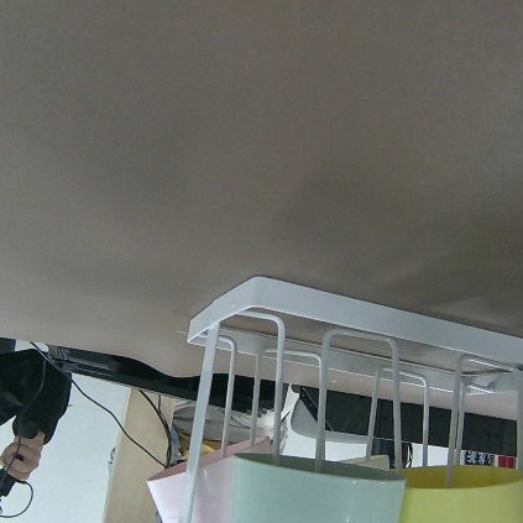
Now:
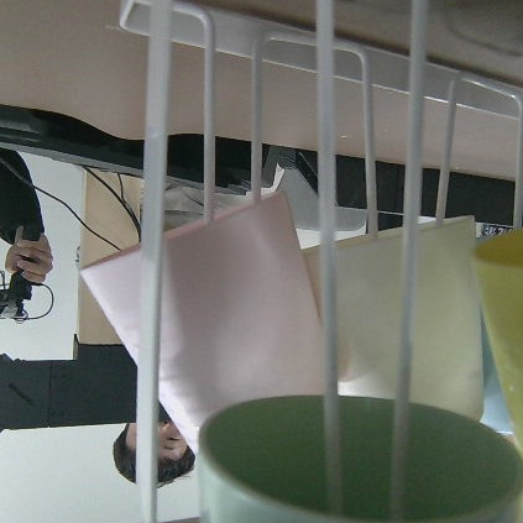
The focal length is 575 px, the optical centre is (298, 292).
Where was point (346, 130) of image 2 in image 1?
[333, 379]
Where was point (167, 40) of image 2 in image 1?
[210, 370]
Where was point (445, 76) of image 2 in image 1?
[379, 362]
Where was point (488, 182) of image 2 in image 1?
hidden
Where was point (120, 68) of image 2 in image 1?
[179, 344]
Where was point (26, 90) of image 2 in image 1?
[113, 347]
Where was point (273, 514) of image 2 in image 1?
out of view
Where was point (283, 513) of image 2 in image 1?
out of view
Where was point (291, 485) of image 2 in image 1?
out of view
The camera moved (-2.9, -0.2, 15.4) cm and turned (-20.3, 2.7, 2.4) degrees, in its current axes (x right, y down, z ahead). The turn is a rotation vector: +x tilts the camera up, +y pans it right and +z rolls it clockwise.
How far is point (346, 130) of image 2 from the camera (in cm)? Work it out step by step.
Same point in image 1: (333, 379)
Lens distortion: small
Corrected for the turn = (333, 379) rotated by (20.3, -2.7, -2.4) degrees = (305, 172)
Shift in y = 172 − 130 = 42 px
Pixels from centre = 172 − 292 = -120 px
Depth = (focal length × move down − pixels from centre × move ahead) / shift = (575 × (-0.2) − (-120) × 15.4) / 42 = (-115 − (-1848)) / 42 = 1733 / 42 = 41.3 cm
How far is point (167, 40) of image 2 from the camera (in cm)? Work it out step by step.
Same point in image 1: (210, 370)
Lens distortion: small
Corrected for the turn = (210, 370) rotated by (20.3, -2.7, -2.4) degrees = (179, 168)
Shift in y = 168 − 40 = 128 px
Pixels from centre = 168 − 292 = -124 px
Depth = (focal length × move down − pixels from centre × move ahead) / shift = (575 × (-0.2) − (-124) × 15.4) / 128 = (-115 − (-1909.6)) / 128 = 1794.6 / 128 = 14.0 cm
